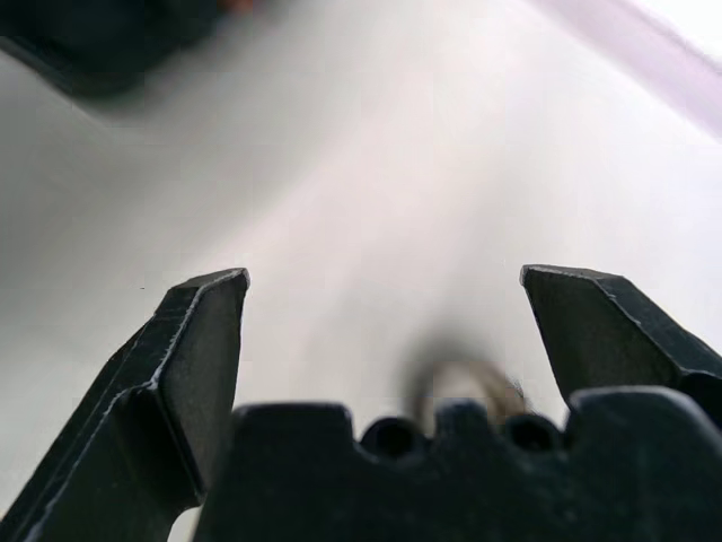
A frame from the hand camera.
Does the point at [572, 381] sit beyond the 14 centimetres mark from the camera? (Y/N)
N
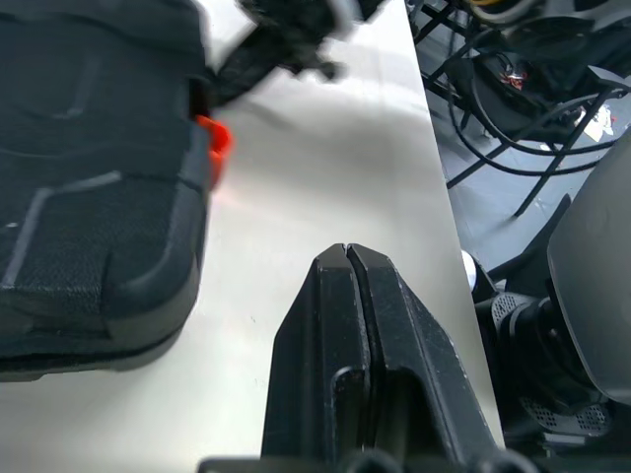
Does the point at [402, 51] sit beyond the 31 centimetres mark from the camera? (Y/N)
Y
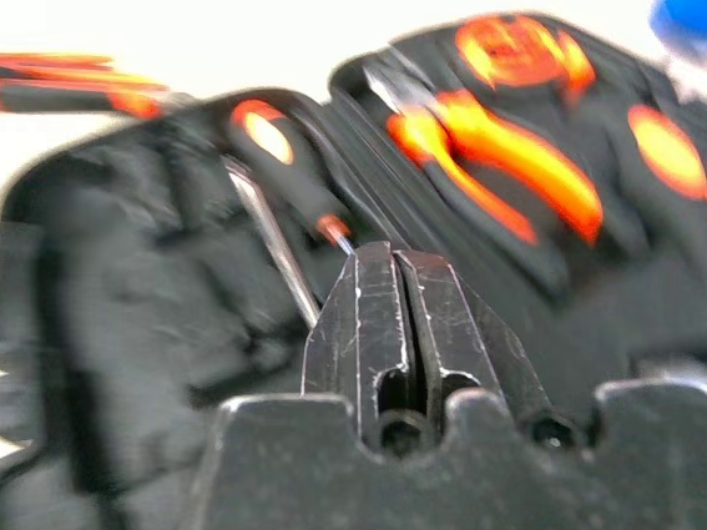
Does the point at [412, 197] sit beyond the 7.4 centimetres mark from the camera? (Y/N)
Y
